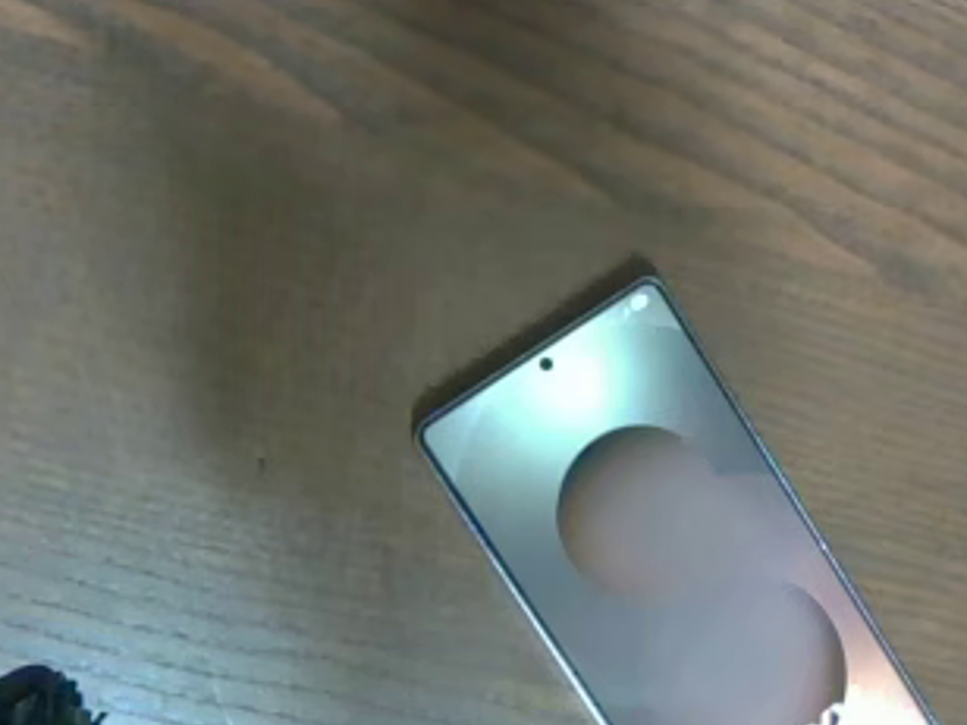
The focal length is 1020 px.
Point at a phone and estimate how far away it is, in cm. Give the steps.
Position in the image: (682, 601)
Edges: (574, 682), (816, 530)
Size in pixels = √((816 − 574)² + (682 − 530)²) = 286 px
True size ≈ 7.7 cm
Distance from the camera = focal length × true size ÷ size in pixels = 1020 × 7.7 ÷ 286 = 27.5 cm
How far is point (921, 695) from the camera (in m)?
0.293
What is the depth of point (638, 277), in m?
0.283
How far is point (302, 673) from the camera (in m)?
0.247
